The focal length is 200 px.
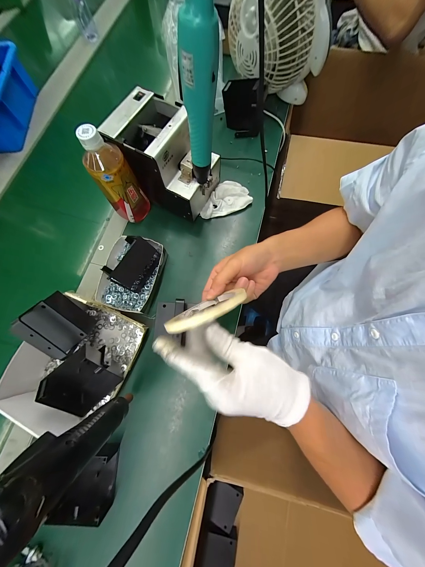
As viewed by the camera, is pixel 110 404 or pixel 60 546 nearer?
pixel 110 404

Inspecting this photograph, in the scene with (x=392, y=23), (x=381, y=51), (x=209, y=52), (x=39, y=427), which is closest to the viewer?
(x=209, y=52)

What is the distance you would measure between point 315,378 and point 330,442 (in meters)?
0.082

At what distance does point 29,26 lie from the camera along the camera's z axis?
2.503 ft

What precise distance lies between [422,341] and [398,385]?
5.0cm

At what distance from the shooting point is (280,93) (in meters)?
0.515

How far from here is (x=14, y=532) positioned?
10.7 cm

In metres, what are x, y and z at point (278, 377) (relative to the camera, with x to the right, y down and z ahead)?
(0.062, 0.088, 0.183)

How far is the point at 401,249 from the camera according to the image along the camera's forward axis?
0.225 meters

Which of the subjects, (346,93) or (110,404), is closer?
(110,404)

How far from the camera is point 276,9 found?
0.369 meters

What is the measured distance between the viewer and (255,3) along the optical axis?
0.372m

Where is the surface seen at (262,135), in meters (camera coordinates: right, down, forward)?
(0.128, -0.379, 0.502)

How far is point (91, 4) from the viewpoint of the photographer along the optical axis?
101.4 centimetres

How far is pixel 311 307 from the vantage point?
380 millimetres

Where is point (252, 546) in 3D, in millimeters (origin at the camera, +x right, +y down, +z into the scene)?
(106, 701, 523)

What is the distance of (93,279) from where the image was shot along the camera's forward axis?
1.392ft

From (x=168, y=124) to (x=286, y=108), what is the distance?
1.279 ft

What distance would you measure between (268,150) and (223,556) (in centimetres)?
98.8

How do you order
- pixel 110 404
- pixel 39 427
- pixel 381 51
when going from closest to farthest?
pixel 110 404, pixel 39 427, pixel 381 51

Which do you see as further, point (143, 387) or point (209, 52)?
point (143, 387)

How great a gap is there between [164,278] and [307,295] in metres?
0.300

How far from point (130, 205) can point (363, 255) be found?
1.365ft
